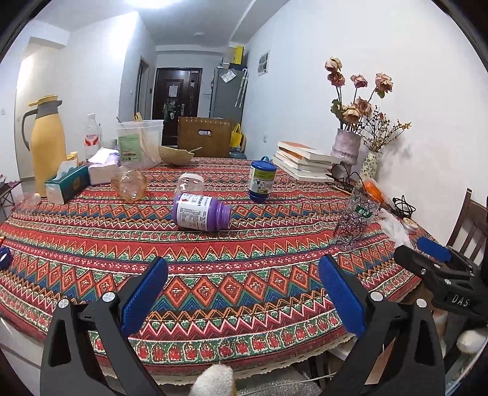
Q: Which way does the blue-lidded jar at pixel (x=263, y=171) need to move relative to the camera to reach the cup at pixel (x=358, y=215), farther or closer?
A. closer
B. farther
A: A. closer
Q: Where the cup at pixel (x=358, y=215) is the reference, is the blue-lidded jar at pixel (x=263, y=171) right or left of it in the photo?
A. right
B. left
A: B. left
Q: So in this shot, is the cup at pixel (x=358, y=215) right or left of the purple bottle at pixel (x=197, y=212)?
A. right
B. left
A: A. right
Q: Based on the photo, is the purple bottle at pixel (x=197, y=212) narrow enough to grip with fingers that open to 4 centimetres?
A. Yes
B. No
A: B. No
